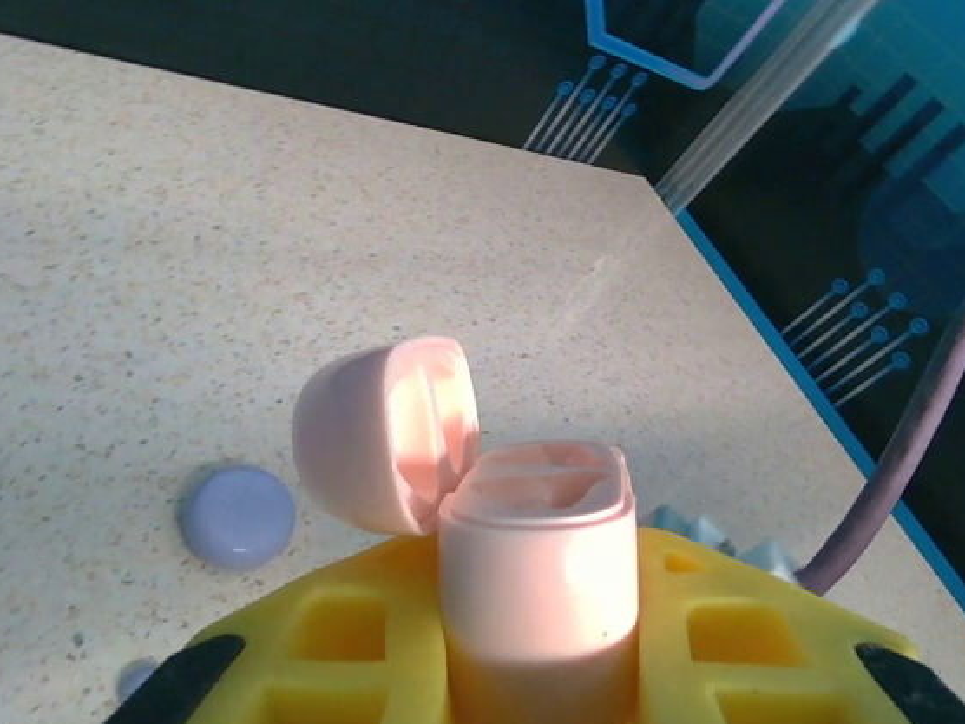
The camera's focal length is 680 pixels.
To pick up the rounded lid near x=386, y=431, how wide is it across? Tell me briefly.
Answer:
The true width of the rounded lid near x=386, y=431 is 2.5 cm.
